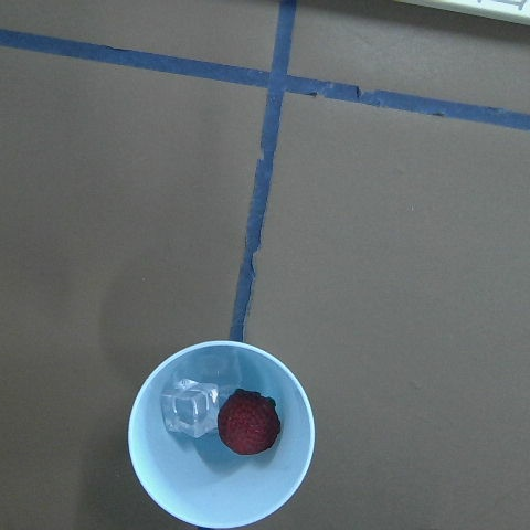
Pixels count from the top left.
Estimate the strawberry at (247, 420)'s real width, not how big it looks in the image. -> 3.1 centimetres
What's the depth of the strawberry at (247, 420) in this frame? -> 25.6 centimetres
